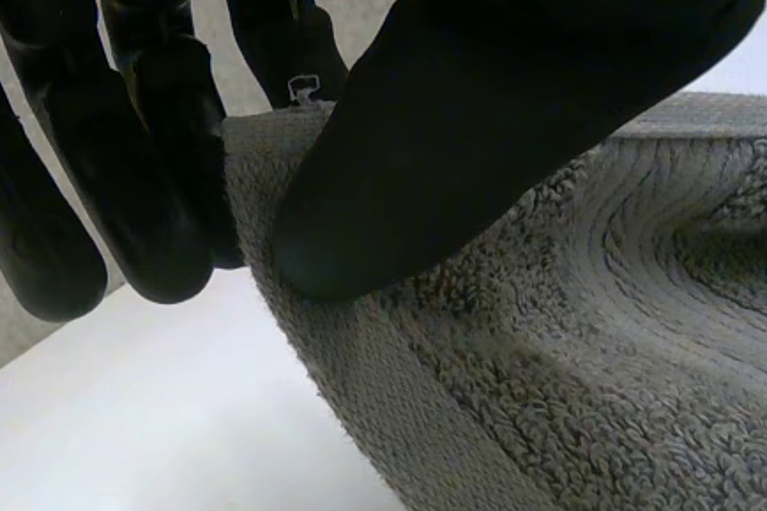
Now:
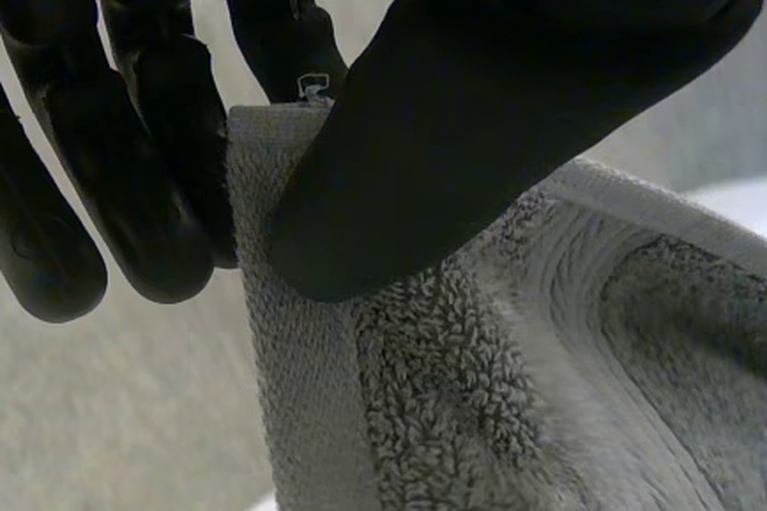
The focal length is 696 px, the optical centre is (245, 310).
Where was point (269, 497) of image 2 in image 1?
hidden
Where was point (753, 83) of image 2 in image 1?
out of view
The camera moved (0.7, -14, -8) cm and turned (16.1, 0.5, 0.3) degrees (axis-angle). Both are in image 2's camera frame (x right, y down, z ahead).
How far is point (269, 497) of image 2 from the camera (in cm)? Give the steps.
Match in image 1: hidden, so can't triangulate
Estimated depth ~ 74.9 cm
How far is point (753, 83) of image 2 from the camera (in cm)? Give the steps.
Match in image 1: out of view, so can't triangulate
Estimated depth ~ 91.4 cm
